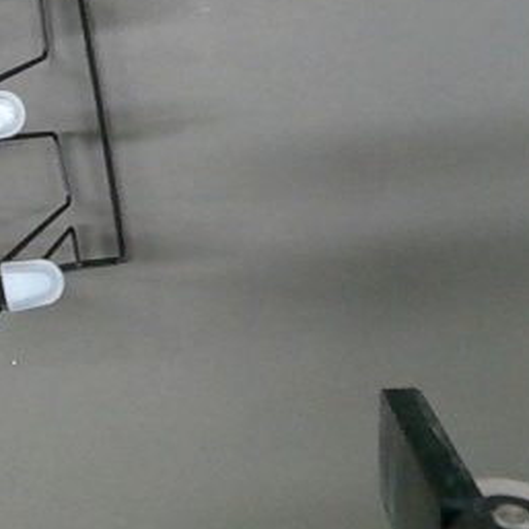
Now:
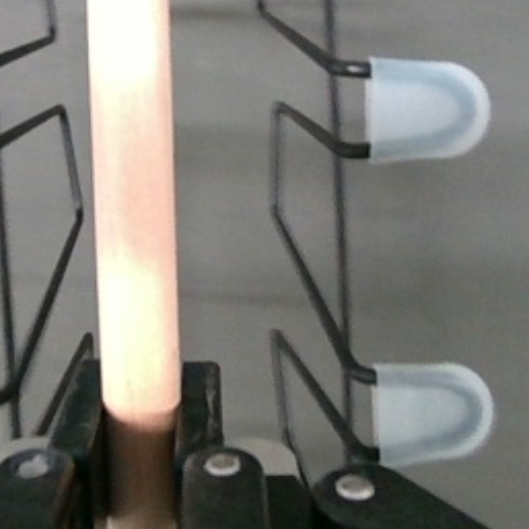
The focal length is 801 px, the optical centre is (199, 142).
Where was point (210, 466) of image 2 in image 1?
on the gripper
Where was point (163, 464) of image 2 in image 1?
moved
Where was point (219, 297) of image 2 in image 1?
out of view
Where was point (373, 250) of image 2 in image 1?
out of view
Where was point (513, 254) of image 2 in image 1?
out of view
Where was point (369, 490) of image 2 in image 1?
on the gripper
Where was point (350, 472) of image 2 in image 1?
on the gripper
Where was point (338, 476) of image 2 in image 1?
on the gripper
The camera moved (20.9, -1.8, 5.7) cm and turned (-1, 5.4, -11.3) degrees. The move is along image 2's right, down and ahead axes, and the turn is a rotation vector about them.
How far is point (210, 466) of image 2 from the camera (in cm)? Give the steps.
In image 1: it moves with the camera, so can't triangulate
Depth: about 11.9 cm
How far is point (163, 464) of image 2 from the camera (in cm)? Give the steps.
In image 1: it moved, so can't triangulate
Depth: about 13.6 cm
